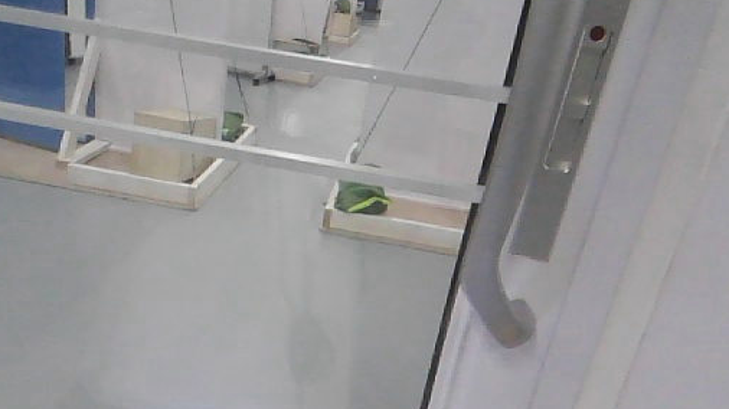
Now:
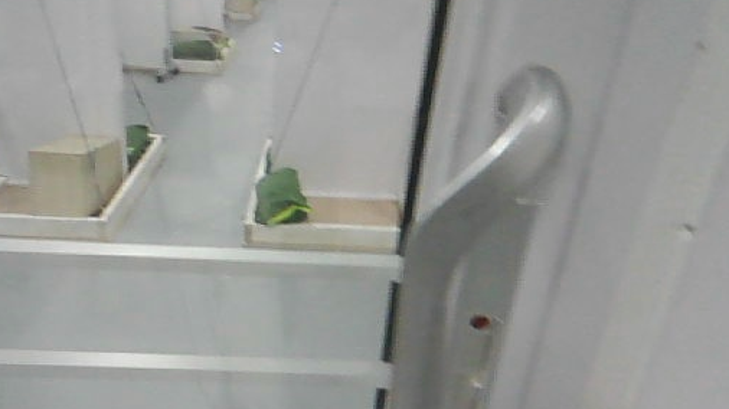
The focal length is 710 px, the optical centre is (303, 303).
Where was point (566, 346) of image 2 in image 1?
[670, 74]
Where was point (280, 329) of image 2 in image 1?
[420, 44]
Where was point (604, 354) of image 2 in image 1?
[702, 87]
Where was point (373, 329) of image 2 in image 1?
[500, 53]
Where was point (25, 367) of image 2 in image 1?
[204, 62]
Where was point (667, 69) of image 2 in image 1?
out of view
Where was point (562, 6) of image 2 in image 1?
out of view
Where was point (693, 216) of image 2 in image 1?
out of view
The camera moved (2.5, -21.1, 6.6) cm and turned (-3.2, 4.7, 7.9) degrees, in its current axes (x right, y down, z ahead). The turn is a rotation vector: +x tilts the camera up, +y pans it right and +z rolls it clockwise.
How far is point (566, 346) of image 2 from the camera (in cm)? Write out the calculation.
Match in image 1: (670, 74)
Lens distortion: small
With the camera's turn undone = (670, 74) rotated by (3.2, -4.7, -7.9) degrees = (570, -5)
Parallax in y = -5 − 346 = -351 px
Pixels from centre = -5 − 303 = -308 px
Depth = (focal length × move down − pixels from centre × move ahead) / parallax = (710 × (-21.1) − (-308) × 6.6) / (-351) = (-14981 − (-2032.8)) / (-351) = -12948.2 / (-351) = 36.9 cm
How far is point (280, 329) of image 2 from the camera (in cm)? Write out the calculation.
Match in image 1: (420, 44)
Lens distortion: small
With the camera's turn undone = (420, 44) rotated by (3.2, -4.7, -7.9) degrees = (323, -9)
Parallax in y = -9 − 329 = -338 px
Pixels from centre = -9 − 303 = -312 px
Depth = (focal length × move down − pixels from centre × move ahead) / parallax = (710 × (-21.1) − (-312) × 6.6) / (-338) = (-14981 − (-2059.2)) / (-338) = -12921.8 / (-338) = 38.2 cm
